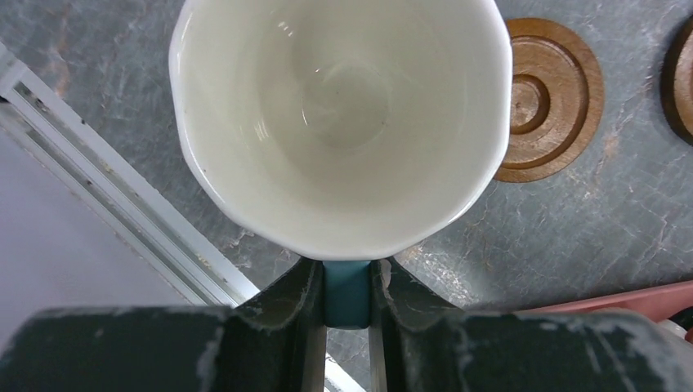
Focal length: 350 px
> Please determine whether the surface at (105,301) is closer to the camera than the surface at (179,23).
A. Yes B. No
B
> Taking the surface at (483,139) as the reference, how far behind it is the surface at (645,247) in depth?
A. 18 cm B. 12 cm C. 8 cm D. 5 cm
A
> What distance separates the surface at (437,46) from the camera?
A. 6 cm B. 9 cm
B
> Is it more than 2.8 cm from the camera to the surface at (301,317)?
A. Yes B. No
A
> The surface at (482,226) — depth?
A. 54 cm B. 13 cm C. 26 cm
C
